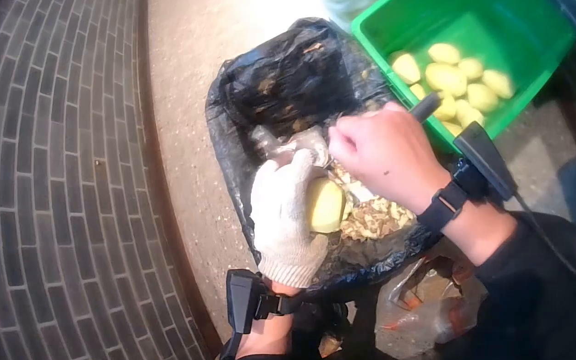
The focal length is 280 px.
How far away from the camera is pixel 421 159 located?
0.226 m

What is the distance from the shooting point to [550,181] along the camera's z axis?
1.878ft

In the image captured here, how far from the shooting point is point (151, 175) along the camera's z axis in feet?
3.364

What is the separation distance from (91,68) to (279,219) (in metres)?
1.072

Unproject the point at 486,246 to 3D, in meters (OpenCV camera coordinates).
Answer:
(0.171, 0.061, 0.196)

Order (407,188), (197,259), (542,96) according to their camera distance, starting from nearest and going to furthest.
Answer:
(407,188)
(542,96)
(197,259)

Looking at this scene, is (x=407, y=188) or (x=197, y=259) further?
(x=197, y=259)

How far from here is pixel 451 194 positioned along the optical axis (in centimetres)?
20.4

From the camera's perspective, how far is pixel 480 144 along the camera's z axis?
0.187 meters

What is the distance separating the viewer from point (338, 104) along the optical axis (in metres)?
0.742

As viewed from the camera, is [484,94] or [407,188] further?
[484,94]

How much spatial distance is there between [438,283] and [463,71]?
61.4 centimetres

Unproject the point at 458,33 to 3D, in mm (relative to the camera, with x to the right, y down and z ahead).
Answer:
(485, -419, 621)

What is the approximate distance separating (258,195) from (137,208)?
75.0 centimetres

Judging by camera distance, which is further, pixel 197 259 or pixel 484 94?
pixel 197 259

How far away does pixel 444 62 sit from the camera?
0.649 meters

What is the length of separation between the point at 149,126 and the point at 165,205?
0.356 metres

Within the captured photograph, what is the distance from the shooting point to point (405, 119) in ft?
0.793

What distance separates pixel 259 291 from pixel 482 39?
839 mm

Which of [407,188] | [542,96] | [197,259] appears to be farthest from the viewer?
[197,259]

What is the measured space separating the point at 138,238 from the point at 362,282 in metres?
0.727

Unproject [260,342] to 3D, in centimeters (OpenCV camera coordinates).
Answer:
(-3.6, 19.4, 29.6)

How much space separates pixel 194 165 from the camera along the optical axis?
1.025 m
